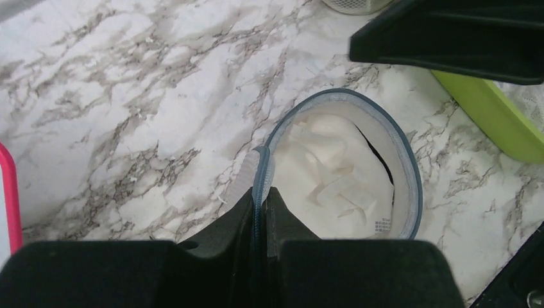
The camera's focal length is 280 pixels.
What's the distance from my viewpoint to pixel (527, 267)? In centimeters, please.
36.0 cm.
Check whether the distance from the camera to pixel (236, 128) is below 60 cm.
yep
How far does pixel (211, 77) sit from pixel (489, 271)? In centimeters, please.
About 45.8 cm.
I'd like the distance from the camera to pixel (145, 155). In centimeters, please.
The camera is 36.3 cm from pixel (145, 155).
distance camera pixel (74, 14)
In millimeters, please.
Close to 404 mm.
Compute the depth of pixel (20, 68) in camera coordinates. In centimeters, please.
Roughly 37.8 cm from the viewpoint.
